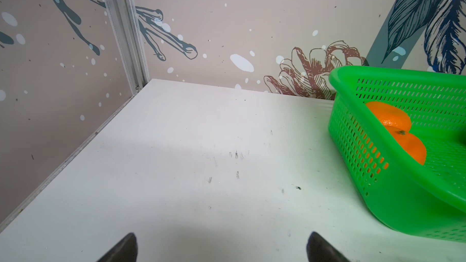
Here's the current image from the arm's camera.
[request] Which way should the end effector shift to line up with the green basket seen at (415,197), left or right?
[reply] right
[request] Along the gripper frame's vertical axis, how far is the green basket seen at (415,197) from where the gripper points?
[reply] 2.8 centimetres down
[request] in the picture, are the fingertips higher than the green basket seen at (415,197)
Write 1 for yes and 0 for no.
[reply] 0
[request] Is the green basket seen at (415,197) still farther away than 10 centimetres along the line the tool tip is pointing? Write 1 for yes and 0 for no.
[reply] 0
